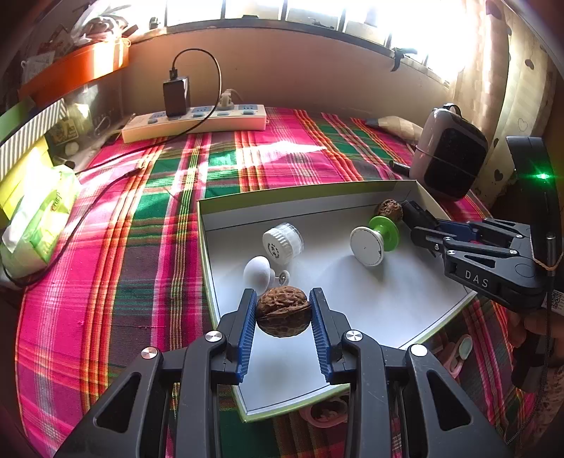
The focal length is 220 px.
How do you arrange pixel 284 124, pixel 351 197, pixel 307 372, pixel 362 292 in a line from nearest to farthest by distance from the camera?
pixel 307 372
pixel 362 292
pixel 351 197
pixel 284 124

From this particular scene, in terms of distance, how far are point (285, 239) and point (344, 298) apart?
0.062 metres

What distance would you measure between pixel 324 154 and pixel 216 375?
0.296 meters

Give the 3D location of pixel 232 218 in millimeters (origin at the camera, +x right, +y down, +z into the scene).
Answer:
(-40, -17, 174)

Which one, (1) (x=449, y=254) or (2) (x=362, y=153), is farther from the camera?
(2) (x=362, y=153)

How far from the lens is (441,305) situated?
6.07 inches

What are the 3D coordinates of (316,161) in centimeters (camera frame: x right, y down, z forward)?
(4.5, -10.2, 26.7)

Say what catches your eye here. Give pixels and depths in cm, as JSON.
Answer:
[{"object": "white knob", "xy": [262, 270], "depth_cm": 13.2}, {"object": "white ribbed cap", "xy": [283, 243], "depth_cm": 14.6}, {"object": "shallow box", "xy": [388, 310], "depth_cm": 14.9}]

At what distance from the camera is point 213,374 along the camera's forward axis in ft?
0.208

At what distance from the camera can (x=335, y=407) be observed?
0.093 meters

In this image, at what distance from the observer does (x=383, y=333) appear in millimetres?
137

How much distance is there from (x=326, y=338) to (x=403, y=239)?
167 mm

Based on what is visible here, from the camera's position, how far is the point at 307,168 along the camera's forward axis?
10.19 inches

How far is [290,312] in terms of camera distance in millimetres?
103

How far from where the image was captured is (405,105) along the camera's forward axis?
0.463m

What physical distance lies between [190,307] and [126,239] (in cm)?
9.4

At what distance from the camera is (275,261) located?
0.526 feet

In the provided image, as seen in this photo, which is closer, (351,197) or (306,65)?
(351,197)
